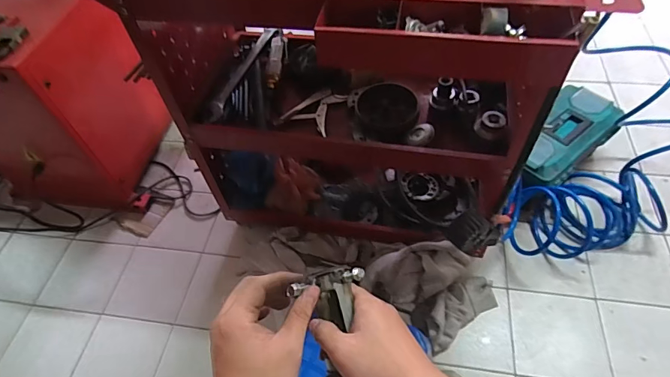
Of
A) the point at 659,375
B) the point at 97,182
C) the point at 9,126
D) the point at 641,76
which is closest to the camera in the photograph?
the point at 659,375

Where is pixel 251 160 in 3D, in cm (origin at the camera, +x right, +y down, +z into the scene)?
(-20.8, -7.1, 104.1)

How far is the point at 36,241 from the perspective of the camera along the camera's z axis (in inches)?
49.55

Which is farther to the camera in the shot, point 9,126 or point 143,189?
point 143,189

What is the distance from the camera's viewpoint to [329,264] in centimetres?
107.4

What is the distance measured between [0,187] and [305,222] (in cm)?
105.7

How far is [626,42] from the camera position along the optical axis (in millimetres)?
1757

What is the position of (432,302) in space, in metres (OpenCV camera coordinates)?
(0.233, 0.273, 1.011)

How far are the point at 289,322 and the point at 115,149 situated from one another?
1.263 m

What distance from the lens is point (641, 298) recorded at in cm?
103.3

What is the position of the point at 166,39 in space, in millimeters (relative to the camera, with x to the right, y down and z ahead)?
(-334, -296, 824)

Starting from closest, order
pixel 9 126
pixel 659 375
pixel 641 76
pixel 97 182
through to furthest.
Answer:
pixel 659 375 < pixel 9 126 < pixel 97 182 < pixel 641 76

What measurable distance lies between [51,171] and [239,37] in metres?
0.672

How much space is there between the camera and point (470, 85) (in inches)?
35.12

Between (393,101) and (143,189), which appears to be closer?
(393,101)

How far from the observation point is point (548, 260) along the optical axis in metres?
1.098

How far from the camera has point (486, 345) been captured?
0.978 metres

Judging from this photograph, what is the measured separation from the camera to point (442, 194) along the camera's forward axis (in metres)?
1.124

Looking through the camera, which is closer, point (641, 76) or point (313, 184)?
point (313, 184)

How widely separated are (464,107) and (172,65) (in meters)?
0.601

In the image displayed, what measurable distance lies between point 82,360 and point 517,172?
42.20 inches

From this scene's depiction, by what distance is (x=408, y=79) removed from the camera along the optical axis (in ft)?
3.149

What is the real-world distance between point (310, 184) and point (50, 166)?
758 mm
